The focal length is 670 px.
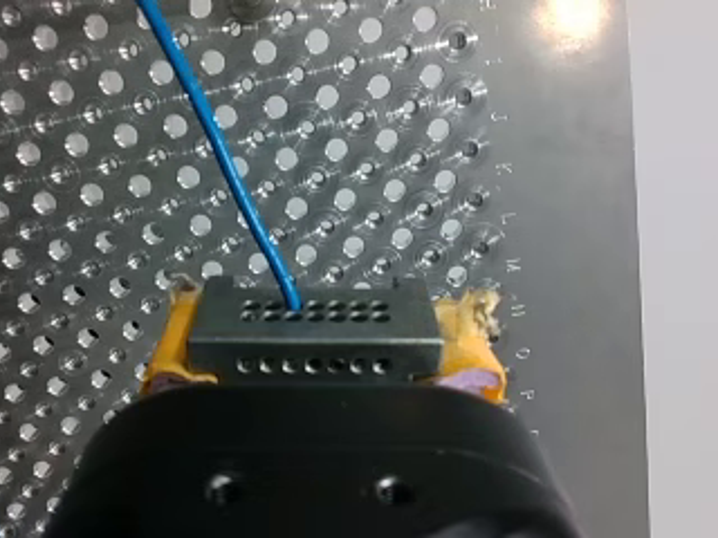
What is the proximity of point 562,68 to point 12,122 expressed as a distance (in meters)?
0.212

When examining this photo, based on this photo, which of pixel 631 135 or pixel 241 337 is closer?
pixel 241 337

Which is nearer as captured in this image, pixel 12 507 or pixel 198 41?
pixel 198 41

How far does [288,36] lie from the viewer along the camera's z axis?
0.252 meters

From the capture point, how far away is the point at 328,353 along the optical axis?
114 millimetres

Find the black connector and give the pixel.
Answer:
(310, 312)

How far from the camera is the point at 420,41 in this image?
10.01 inches

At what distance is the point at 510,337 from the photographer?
29.2cm

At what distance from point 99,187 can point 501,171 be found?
0.161 meters

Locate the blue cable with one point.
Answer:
[214, 140]

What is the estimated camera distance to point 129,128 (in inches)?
10.19

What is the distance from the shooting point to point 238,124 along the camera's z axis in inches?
10.25

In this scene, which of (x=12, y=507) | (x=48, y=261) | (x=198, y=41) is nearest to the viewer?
(x=198, y=41)

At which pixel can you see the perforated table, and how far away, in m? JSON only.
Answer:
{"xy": [7, 169], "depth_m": 0.262}

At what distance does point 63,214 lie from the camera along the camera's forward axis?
0.268 meters

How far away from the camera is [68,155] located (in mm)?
261

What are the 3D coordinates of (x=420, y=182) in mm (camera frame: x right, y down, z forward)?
(24, -34, 270)

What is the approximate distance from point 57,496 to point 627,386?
26.5 cm

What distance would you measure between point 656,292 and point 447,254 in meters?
0.090

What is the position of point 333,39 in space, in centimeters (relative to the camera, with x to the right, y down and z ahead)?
(-1.0, -8.6, 25.3)
